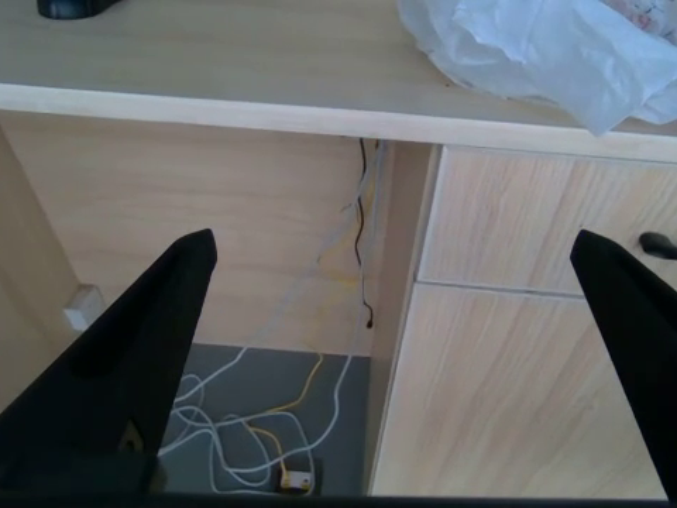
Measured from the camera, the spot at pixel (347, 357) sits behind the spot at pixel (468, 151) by 95 cm.
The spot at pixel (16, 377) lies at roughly 102 cm from the camera.
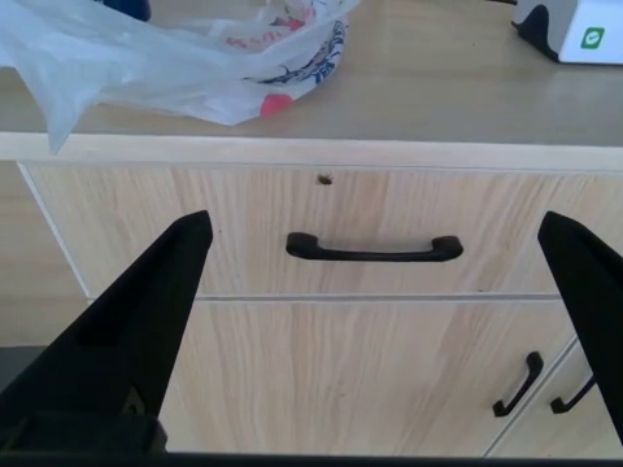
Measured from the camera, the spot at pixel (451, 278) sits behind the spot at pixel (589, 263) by 25 cm.
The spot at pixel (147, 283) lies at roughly 10 cm from the camera.
